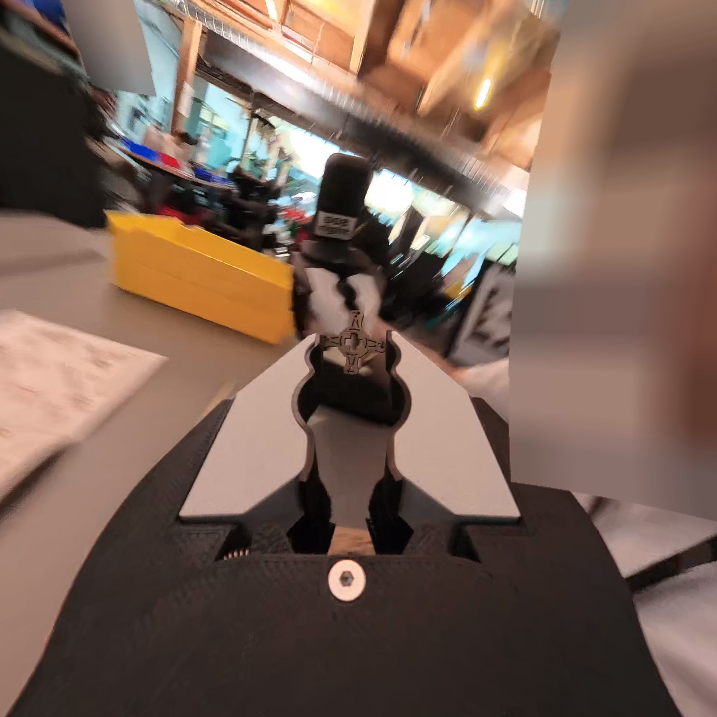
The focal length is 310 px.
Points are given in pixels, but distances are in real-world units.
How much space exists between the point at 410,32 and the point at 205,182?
10.834 feet

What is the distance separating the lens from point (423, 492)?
67mm

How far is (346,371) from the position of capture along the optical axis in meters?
0.140

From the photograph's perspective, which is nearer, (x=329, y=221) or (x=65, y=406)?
(x=65, y=406)

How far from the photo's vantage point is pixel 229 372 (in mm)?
397

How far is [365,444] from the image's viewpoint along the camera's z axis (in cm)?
37.4

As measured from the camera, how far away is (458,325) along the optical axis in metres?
0.870

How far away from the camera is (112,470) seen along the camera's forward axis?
223 mm

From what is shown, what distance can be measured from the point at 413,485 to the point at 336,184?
291mm

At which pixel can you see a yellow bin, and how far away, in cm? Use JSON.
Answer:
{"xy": [198, 273], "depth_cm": 47.4}

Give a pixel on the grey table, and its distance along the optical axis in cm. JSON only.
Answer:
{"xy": [210, 354], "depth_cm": 42.0}

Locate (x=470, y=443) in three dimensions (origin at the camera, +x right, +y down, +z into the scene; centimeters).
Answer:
(2.8, 2.2, 7.9)

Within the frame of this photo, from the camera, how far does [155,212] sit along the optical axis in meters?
4.004

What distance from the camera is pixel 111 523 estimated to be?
0.202 ft

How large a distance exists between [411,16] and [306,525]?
18.515 ft

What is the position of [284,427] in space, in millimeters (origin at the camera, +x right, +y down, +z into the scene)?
(-20, 19, 84)

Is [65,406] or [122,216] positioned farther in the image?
[122,216]

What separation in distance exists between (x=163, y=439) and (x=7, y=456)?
0.091 m

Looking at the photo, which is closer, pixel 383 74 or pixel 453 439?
pixel 453 439
